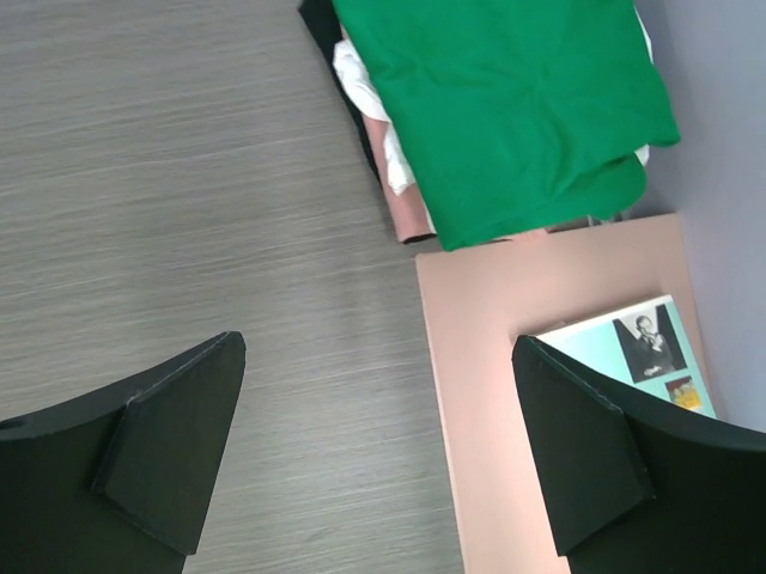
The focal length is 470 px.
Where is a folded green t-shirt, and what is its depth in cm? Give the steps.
Location: (515, 108)
Opposite edges: (392, 125), (659, 73)
Apparent span = √((659 − 392)² + (125 − 73)²) = 272 px
Physical span ≈ 20.3 cm
Depth = focal length × physical span ÷ apparent span = 470 × 20.3 ÷ 272 = 35.1 cm
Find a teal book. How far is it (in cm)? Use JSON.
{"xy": [634, 359], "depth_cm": 38.3}
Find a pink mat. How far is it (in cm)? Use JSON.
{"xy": [503, 299], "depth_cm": 41.8}
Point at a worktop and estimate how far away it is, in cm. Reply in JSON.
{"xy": [180, 181], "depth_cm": 42.1}
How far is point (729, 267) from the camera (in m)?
0.36
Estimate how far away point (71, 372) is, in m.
0.41
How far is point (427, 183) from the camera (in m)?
0.33
